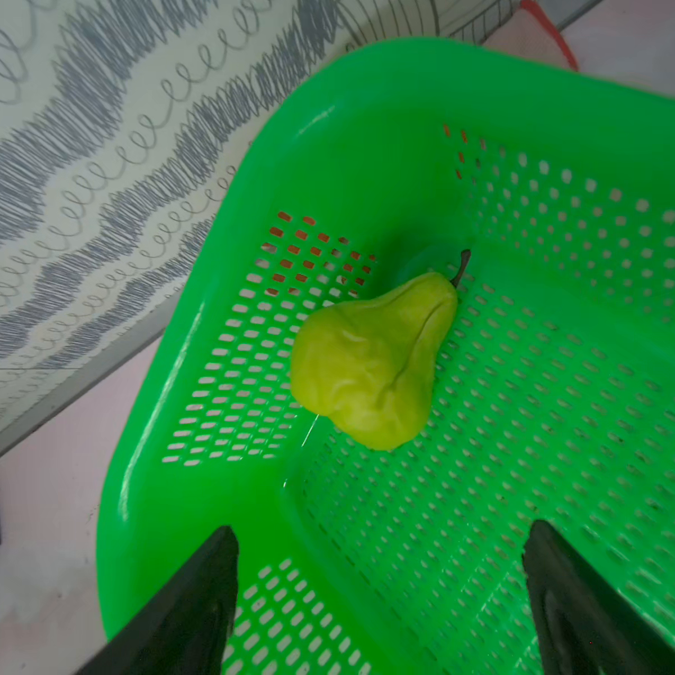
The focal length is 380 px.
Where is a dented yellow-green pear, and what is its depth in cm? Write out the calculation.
Location: (373, 362)
Opposite edges: (298, 332), (435, 369)
Apparent span = sqrt((435 - 298)^2 + (369 - 332)^2) = 142 px
Physical span: about 6.5 cm
Depth = focal length * physical span / apparent span = 380 * 6.5 / 142 = 17.4 cm
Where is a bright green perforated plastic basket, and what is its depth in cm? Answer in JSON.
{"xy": [661, 117], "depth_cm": 9.0}
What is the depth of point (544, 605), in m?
0.09
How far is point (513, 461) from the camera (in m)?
0.18
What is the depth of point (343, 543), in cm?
22.2
